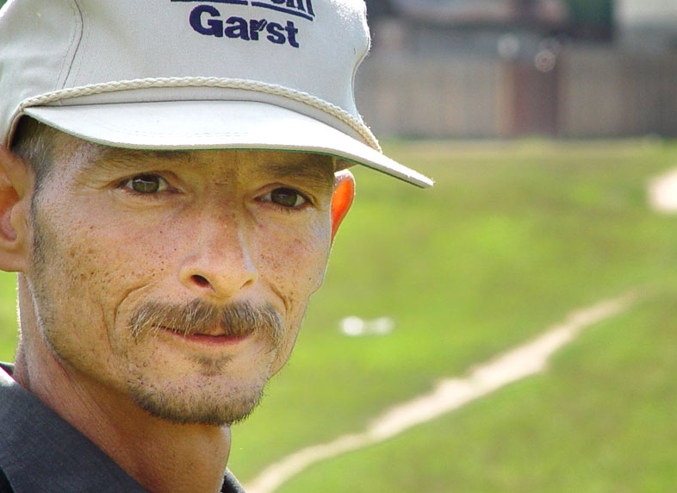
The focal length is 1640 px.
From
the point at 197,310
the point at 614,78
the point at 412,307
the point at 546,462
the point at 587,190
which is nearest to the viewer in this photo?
the point at 197,310

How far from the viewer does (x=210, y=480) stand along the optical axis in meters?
2.27

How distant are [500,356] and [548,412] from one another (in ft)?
8.29

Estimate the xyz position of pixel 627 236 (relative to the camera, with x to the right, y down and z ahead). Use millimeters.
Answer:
(4534, -154, 25592)

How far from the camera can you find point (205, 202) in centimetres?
215

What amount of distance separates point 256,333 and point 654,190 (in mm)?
28259

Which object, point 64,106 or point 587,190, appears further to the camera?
point 587,190

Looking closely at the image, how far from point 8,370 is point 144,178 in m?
0.42

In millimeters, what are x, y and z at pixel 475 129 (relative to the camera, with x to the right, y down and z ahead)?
(3641, -3116, 43714)

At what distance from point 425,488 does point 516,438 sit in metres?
1.80

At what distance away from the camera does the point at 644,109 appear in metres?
42.1

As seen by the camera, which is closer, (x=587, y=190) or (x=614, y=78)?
(x=587, y=190)

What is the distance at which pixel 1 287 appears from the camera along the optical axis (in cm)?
2304

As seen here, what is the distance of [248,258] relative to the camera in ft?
7.00

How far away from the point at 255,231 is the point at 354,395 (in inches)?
594

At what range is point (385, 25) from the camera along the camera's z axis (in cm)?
5183

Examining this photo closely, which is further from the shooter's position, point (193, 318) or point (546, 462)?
point (546, 462)

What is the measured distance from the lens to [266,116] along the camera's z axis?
2.08 m

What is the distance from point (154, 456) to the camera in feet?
7.29

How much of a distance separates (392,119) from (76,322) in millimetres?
41856

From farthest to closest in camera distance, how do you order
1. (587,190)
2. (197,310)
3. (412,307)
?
(587,190), (412,307), (197,310)

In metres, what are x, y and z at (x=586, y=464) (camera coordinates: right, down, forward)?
(2.32, 2.04, 15.27)

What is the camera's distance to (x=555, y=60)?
42.6 meters
